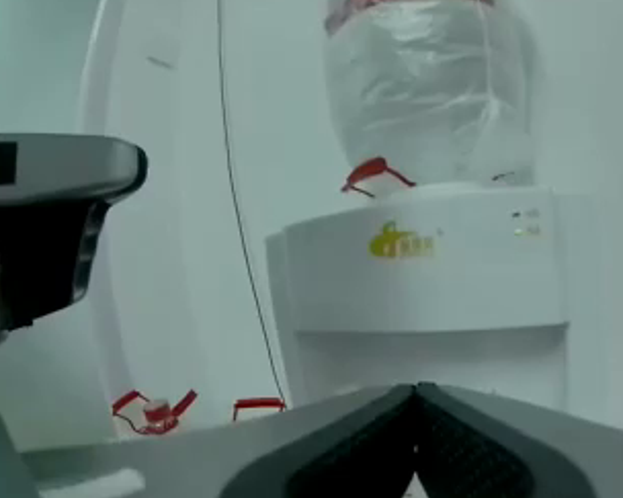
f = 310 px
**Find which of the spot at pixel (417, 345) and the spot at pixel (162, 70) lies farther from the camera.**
the spot at pixel (162, 70)

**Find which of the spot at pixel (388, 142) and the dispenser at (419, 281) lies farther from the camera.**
the spot at pixel (388, 142)

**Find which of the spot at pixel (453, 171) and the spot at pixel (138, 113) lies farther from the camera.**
the spot at pixel (138, 113)

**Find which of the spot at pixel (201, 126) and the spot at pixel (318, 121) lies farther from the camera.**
the spot at pixel (201, 126)

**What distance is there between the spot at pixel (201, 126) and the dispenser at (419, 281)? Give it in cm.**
83.0 cm

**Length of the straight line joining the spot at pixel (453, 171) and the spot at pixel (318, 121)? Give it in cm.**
42.0 cm

